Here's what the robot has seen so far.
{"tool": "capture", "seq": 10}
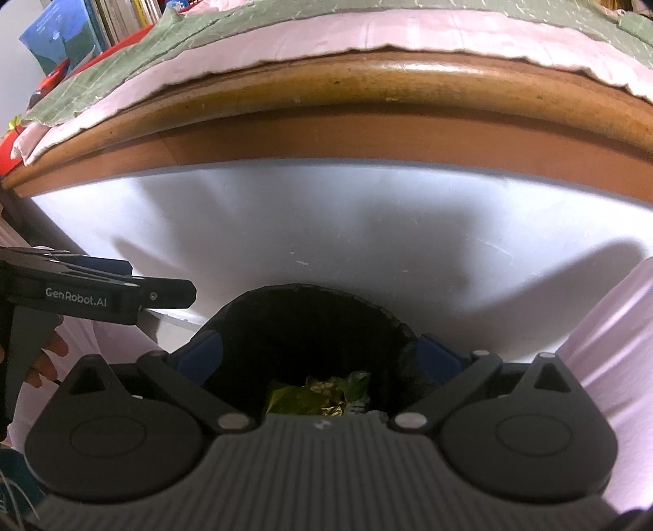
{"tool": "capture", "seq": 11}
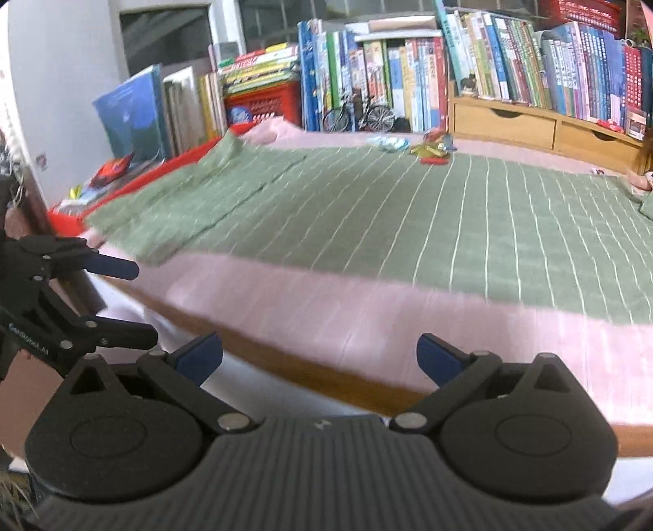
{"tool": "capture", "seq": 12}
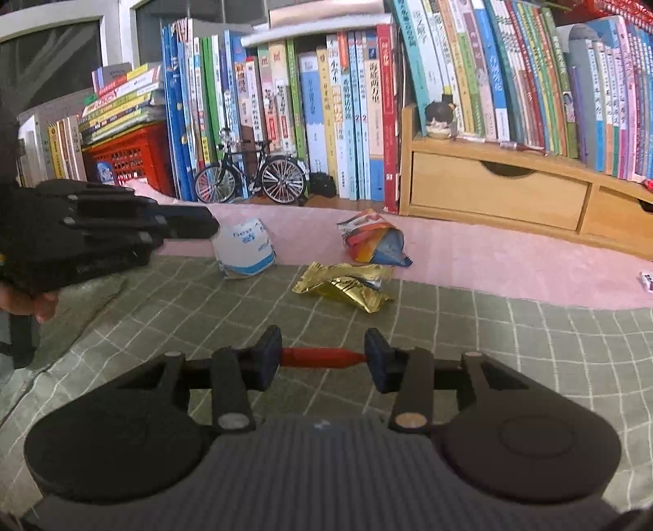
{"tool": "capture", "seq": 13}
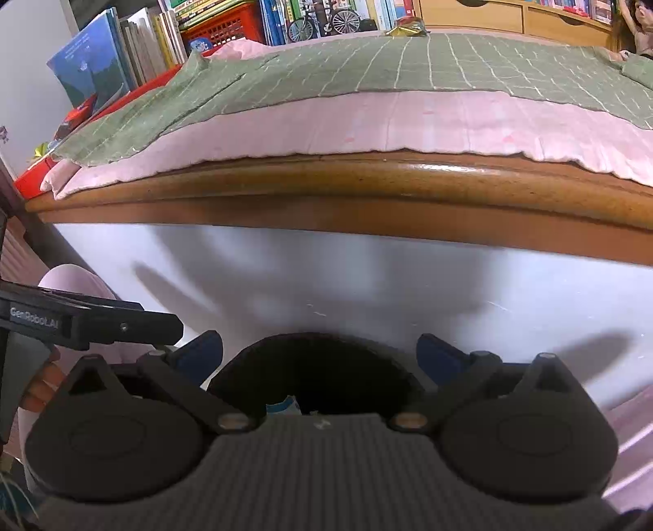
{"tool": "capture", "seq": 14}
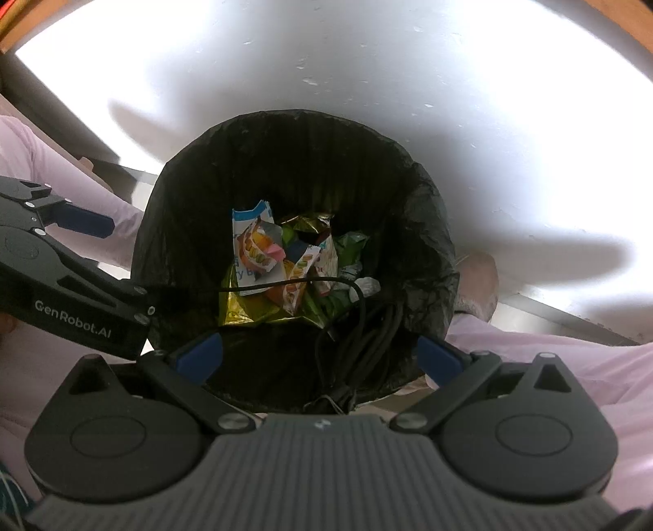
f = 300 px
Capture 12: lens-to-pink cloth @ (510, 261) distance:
10.0 inches.
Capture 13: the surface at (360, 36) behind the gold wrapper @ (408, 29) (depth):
3.3 inches.
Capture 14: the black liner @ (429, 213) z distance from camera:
8.9 inches.
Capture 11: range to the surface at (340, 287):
9.3 inches.
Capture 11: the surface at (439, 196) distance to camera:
13.4 inches.
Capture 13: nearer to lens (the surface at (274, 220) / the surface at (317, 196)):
The surface at (317, 196).
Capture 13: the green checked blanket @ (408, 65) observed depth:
9.4 inches.
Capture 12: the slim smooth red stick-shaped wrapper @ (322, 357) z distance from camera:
5.0 inches.
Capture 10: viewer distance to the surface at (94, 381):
2.6 inches.
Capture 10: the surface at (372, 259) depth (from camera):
10.8 inches.
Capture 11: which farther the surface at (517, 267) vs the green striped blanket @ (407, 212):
The green striped blanket @ (407, 212).
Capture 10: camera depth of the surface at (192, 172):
9.2 inches.
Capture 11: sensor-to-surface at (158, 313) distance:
10.0 inches.
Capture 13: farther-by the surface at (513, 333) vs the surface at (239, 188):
3.2 inches.
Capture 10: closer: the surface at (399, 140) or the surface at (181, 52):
The surface at (399, 140).
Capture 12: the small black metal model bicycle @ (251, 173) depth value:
16.7 inches.
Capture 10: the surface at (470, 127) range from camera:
5.0 inches.
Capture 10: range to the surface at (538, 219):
7.1 inches.
